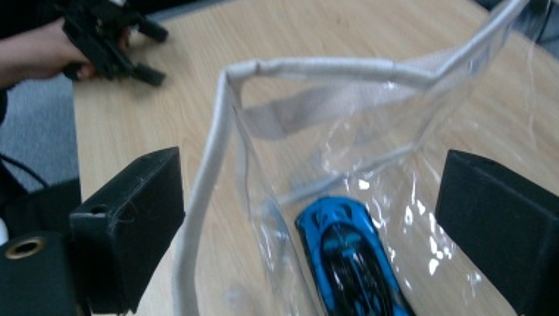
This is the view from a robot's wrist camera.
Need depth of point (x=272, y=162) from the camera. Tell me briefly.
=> About 35.6 cm from the camera.
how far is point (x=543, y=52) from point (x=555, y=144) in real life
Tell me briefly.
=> approx 15.5 cm
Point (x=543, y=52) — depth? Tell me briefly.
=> Roughly 41.9 cm.
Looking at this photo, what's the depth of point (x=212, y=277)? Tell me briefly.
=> About 29.6 cm.
